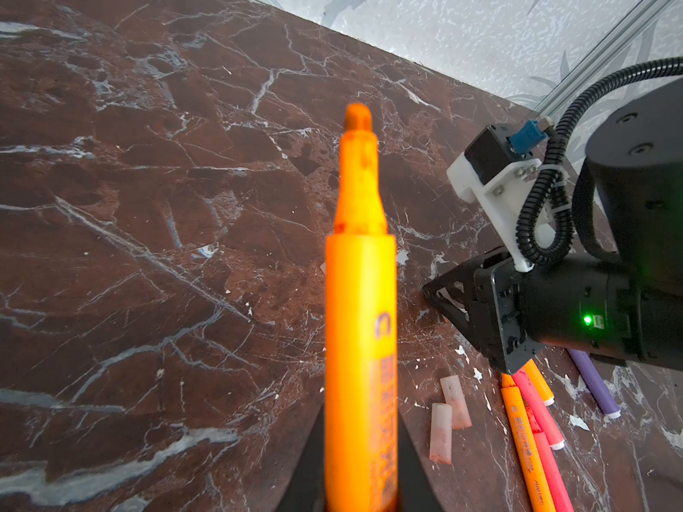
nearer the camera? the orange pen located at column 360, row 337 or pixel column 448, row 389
The orange pen located at column 360, row 337.
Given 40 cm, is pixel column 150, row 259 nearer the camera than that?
Yes.
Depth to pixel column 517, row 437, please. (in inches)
9.3 in.
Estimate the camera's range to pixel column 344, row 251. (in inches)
2.4 in.
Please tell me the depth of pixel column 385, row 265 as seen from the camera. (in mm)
61 mm.
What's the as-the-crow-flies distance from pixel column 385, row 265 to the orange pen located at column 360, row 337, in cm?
1.5 cm.
